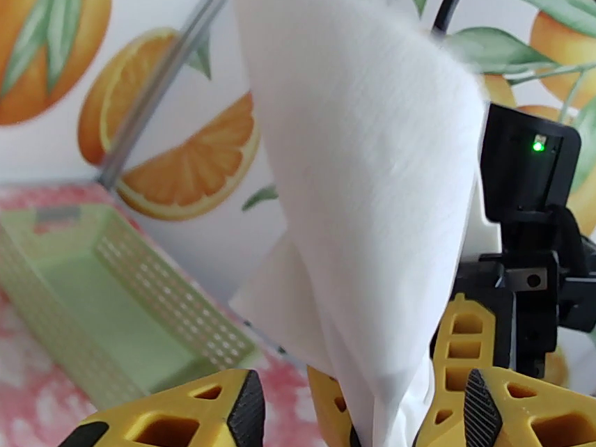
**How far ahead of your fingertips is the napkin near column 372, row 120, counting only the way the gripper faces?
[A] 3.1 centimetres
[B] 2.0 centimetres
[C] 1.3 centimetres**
[A] 3.1 centimetres

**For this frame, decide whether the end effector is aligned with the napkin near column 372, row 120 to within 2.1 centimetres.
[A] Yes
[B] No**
[B] No

